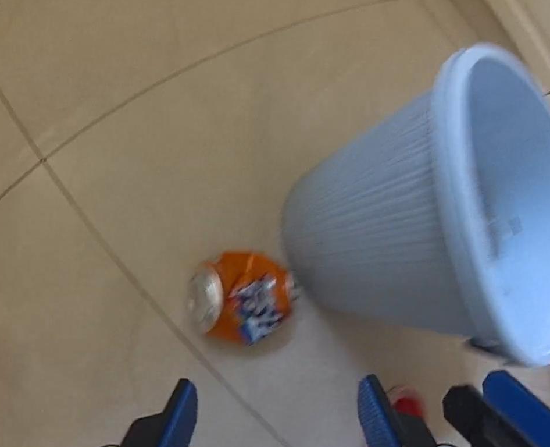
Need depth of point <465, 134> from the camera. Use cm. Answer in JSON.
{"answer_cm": 16.7}
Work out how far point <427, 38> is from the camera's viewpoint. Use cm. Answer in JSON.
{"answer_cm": 62.1}
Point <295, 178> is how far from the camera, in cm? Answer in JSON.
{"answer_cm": 43.4}
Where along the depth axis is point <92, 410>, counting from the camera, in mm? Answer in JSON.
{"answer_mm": 296}
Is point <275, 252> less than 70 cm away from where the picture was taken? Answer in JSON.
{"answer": true}
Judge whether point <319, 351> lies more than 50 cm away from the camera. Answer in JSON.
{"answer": false}
